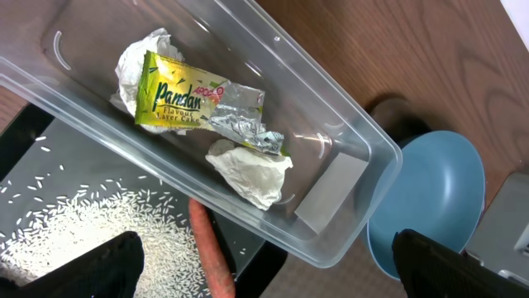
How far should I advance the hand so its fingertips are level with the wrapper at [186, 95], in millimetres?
153 mm
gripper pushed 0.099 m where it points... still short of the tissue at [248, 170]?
Yes
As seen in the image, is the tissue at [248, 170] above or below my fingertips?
Above
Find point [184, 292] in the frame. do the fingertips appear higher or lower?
Higher
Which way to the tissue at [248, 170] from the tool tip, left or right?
Left
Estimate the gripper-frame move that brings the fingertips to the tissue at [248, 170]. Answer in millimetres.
17 mm to the left, 61 mm down and 156 mm forward
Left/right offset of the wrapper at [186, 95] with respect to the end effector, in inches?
2.6 in to the left
